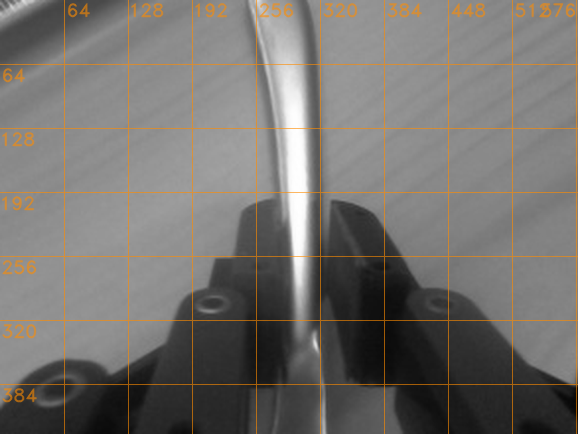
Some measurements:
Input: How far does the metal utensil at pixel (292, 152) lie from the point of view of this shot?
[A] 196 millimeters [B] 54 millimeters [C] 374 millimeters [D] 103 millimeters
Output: [D] 103 millimeters
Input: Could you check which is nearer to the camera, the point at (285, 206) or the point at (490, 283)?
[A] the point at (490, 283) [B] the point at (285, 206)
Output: [B] the point at (285, 206)
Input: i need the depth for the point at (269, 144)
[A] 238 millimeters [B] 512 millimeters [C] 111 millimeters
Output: [C] 111 millimeters
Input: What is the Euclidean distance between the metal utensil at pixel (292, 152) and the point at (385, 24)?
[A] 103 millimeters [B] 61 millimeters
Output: [B] 61 millimeters
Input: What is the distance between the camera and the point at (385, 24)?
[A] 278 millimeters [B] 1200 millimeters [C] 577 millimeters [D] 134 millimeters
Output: [D] 134 millimeters
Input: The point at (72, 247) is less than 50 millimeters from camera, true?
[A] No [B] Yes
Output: [A] No
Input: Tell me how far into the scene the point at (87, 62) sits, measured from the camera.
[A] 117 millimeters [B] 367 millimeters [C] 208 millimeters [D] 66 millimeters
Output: [A] 117 millimeters
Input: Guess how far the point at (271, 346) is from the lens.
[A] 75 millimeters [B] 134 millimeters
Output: [A] 75 millimeters
